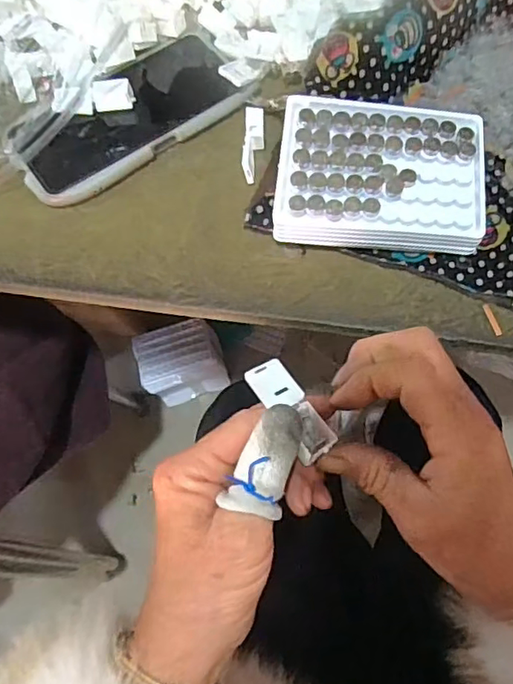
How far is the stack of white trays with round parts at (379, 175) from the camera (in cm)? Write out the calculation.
Edges: (277, 175), (484, 175)
Physical size ≈ 13.7 cm
Apparent size = 484 − 277 = 207 px
Focal length ≈ 550 px
Distance = focal length × physical size ÷ apparent size = 550 × 13.7 ÷ 207 = 36.4 cm
